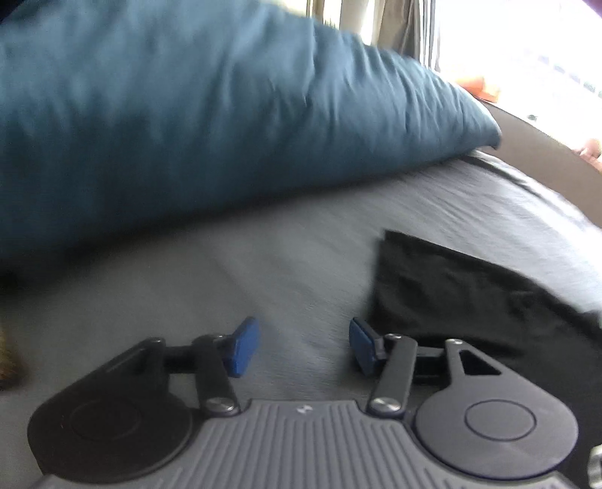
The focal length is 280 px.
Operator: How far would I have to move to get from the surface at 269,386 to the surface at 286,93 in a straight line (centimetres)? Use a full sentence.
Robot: The straight-line distance between the surface at 269,386 and the surface at 286,93 is 26.7 cm.
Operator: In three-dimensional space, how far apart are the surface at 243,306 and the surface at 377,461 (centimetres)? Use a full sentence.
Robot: The surface at 377,461 lies at a distance from the surface at 243,306 of about 17.4 cm.
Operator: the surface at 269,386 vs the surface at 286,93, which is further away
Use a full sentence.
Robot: Checking the surface at 269,386 against the surface at 286,93, the farther from the camera turns out to be the surface at 286,93.
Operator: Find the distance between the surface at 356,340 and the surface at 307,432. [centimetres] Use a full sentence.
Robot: The actual distance between the surface at 356,340 and the surface at 307,432 is close to 7.6 cm.
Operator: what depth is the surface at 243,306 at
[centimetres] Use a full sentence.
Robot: The camera is separated from the surface at 243,306 by 20.7 cm.
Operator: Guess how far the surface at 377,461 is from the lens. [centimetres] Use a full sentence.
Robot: The depth of the surface at 377,461 is 4.4 cm.
